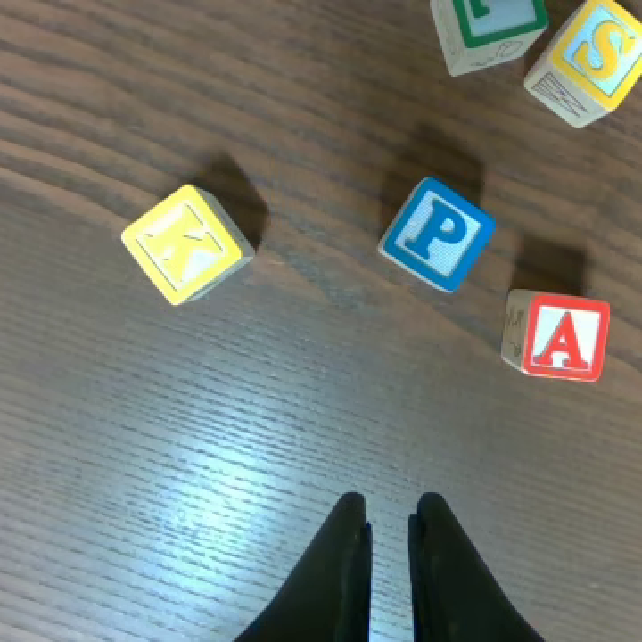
If the frame were rotated by two half-turns, where would the blue-lettered cube located at <439, 232> sit relative to the yellow cube located at <186, 241>, right or left?
A. right
B. left
Answer: A.
If this photo were mirrored by mistake, on which side of the blue-lettered cube located at <439, 232> would the yellow cube located at <186, 241> appear, left or right?
A. left
B. right
Answer: B.
